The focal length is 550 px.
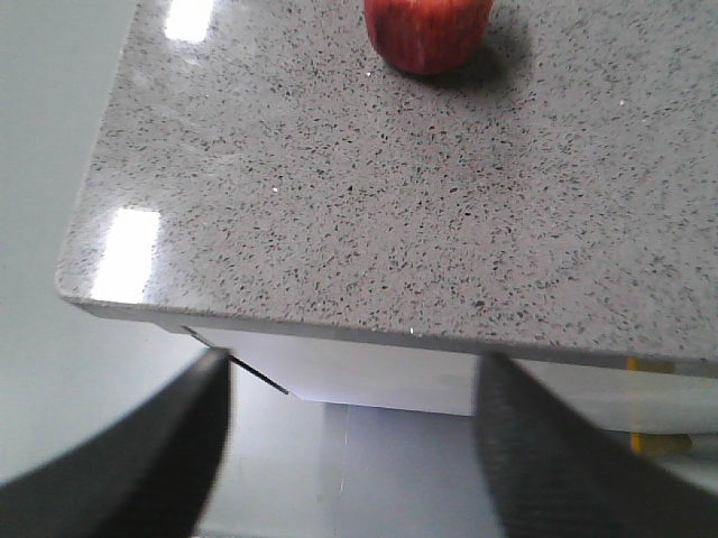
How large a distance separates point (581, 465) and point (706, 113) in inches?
12.19

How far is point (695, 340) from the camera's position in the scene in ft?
0.884

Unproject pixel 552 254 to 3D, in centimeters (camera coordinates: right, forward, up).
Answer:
(9.9, 28.5, -0.2)

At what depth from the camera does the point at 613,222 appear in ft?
0.955

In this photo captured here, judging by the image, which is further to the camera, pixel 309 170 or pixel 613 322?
pixel 309 170

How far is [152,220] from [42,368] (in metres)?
0.824

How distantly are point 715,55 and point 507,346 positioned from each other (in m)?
0.220

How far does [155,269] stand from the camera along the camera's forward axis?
0.285 metres

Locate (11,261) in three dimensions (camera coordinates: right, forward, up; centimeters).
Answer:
(-62.3, 100.1, -2.0)

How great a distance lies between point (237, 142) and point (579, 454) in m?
0.269

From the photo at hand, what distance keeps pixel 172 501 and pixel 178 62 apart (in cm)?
30.3

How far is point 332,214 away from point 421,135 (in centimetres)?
6.9

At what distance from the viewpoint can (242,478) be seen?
0.962m

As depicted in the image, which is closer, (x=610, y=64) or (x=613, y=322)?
(x=613, y=322)

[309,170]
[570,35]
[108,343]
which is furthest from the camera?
[108,343]

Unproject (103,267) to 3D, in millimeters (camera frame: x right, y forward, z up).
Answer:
(-131, 287, -9)

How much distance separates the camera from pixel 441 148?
30.8 cm

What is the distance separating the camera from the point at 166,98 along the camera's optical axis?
1.060 ft

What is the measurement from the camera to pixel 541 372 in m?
0.317

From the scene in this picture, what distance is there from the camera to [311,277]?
28.2 centimetres

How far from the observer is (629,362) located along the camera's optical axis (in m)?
0.280

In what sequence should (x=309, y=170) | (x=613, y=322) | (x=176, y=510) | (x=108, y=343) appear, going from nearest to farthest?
(x=176, y=510) < (x=613, y=322) < (x=309, y=170) < (x=108, y=343)
